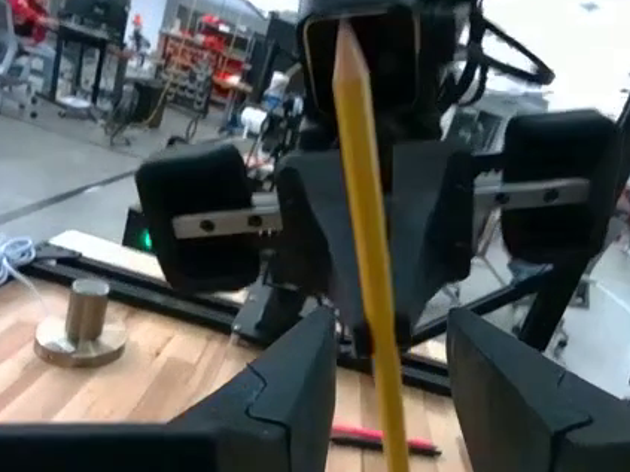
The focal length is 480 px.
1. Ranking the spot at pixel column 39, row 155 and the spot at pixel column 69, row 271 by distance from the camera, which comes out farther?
The spot at pixel column 39, row 155 is further.
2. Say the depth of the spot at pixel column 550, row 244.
About 20.1 centimetres.
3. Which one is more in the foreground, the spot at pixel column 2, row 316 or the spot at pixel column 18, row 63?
Should be the spot at pixel column 2, row 316.
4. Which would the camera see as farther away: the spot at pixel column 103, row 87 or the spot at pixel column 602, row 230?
That would be the spot at pixel column 103, row 87.
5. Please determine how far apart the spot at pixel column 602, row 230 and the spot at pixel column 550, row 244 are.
Best guess: 2.1 centimetres.
